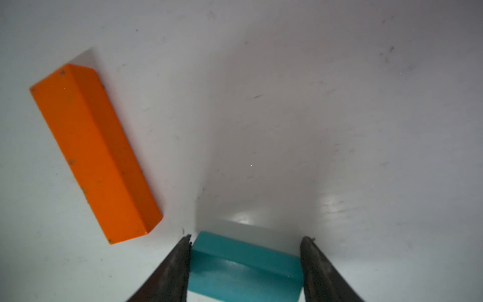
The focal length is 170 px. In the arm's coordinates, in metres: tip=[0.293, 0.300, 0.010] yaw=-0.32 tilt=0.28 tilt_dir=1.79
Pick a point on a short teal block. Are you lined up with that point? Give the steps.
Short teal block: at (243, 269)
Where the gripper would land: (241, 247)
Error right in the image ≈ 0.003 m
Error up in the image ≈ -0.001 m
Image right, in the arm's axes = (cos(yaw), sin(yaw)) = (cos(-0.32), sin(-0.32)) = (0.949, -0.315)
Image up, in the arm's axes = (-sin(yaw), cos(yaw)) = (0.315, 0.949)
Move = error right · image right + error up · image up = 0.003 · (0.949, -0.315) + (-0.001) · (0.315, 0.949) = (0.003, -0.002) m
Target = tip + move = (0.293, 0.300) + (0.003, -0.002) = (0.296, 0.298) m
Distance to move = √(0.003² + (-0.002)²) = 0.004 m
Lined up (within 0.02 m)? 0.004 < 0.02, so yes
